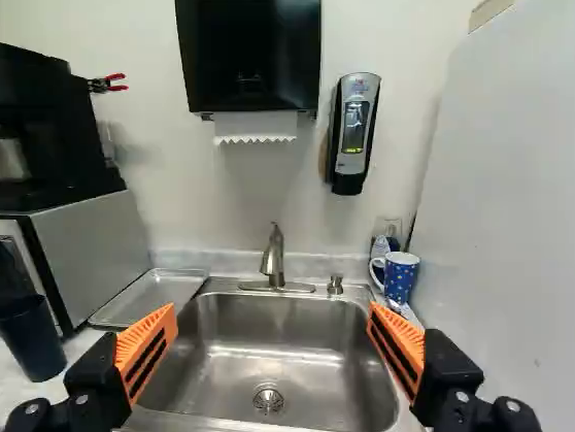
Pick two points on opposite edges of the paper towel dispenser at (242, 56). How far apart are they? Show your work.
Actual span ≈ 28.9 cm
Opposite edges: (181, 56), (320, 56)
Apparent span = 320 - 181 = 139 px
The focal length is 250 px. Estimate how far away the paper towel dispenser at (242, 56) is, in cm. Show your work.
Distance = focal length * actual span / apparent span = 250 * 28.9 / 139 = 52.0 cm
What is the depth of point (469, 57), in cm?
51.1
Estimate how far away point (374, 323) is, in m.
0.17
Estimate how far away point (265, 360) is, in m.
0.81
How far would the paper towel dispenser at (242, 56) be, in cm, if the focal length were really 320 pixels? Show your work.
Distance = focal length * actual span / apparent span = 320 * 28.9 / 139 = 66.5 cm
